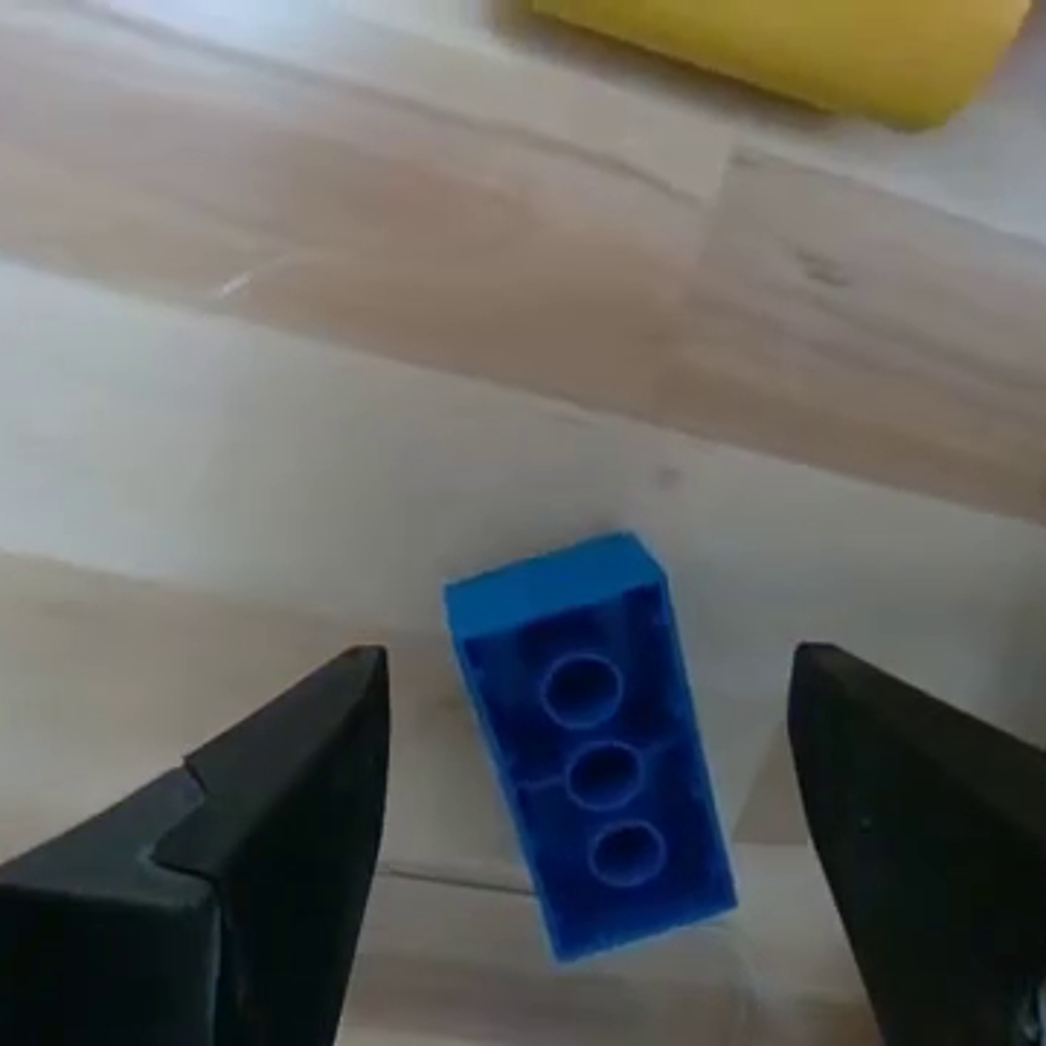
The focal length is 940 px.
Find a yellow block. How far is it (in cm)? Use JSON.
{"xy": [884, 59], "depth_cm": 11.3}
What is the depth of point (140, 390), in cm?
13.8
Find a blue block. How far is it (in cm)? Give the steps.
Position in the image: (562, 623)
Opposite edges: (497, 776), (694, 715)
Apparent size = sqrt((694 - 497)^2 + (776 - 715)^2) = 206 px
Actual size: about 3.2 cm
Distance from the camera = focal length * actual size / apparent size = 940 * 3.2 / 206 = 14.6 cm
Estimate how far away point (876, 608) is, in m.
0.169
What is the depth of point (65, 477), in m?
0.141
